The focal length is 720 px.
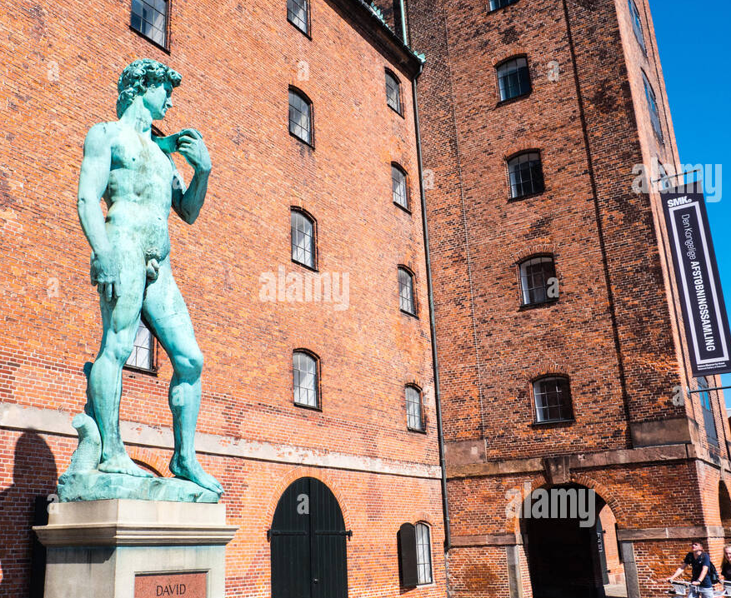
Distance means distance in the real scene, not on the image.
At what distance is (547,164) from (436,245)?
144 inches

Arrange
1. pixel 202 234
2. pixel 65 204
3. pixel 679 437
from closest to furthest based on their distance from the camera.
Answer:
pixel 65 204, pixel 202 234, pixel 679 437

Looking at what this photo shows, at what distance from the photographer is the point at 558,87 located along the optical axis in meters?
20.2

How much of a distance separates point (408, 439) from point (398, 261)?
15.6 feet

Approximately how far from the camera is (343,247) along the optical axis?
56.5ft

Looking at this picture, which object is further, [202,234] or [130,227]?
[202,234]

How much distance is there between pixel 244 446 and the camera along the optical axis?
12.9m

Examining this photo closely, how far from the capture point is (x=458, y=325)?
20.1 metres

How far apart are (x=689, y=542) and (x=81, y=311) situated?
1325cm

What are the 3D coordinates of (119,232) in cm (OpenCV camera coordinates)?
(-213, -57, 610)

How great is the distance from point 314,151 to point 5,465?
10.5 m

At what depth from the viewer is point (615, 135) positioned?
62.1 ft

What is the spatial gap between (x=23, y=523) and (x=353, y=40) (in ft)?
50.7

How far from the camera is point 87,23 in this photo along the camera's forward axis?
461 inches

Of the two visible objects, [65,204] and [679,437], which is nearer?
[65,204]

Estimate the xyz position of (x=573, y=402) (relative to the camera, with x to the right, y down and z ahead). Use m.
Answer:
(5.04, 2.55, 17.97)

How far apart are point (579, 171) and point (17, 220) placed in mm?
14190

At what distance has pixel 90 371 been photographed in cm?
589

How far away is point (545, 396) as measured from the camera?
18.6 m

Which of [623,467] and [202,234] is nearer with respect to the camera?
[202,234]

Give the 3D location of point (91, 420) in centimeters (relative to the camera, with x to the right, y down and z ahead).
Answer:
(-231, 102, 586)

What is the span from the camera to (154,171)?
6465mm

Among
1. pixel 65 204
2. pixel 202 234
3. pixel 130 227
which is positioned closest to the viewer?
pixel 130 227
